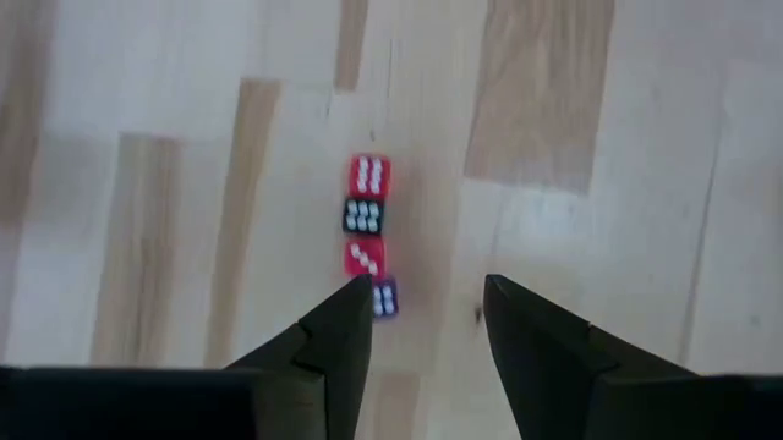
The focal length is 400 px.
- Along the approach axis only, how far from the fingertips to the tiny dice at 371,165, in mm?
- 39 mm.
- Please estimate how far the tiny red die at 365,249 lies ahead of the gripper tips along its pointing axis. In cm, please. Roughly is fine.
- Looks like 3 cm.
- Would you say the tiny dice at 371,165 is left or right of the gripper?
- Pretty sure it's left.
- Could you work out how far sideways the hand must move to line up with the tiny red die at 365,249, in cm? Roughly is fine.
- It's 2 cm left.
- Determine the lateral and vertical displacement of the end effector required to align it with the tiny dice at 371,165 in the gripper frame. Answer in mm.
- It's 19 mm left and 26 mm up.
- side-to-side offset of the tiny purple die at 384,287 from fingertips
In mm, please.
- 14 mm left.
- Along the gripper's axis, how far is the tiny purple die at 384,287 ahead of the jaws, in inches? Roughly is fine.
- Close to 1 in.
